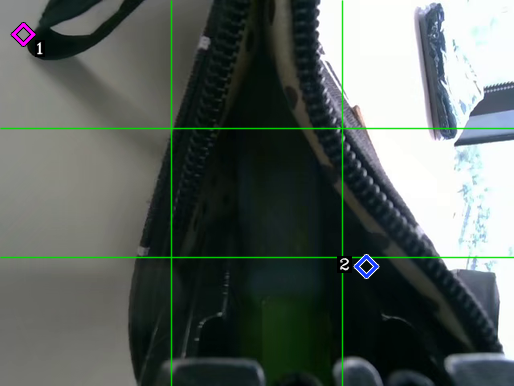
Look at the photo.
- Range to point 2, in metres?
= 0.07
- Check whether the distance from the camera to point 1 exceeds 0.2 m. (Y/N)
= N
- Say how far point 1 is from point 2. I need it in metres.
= 0.10
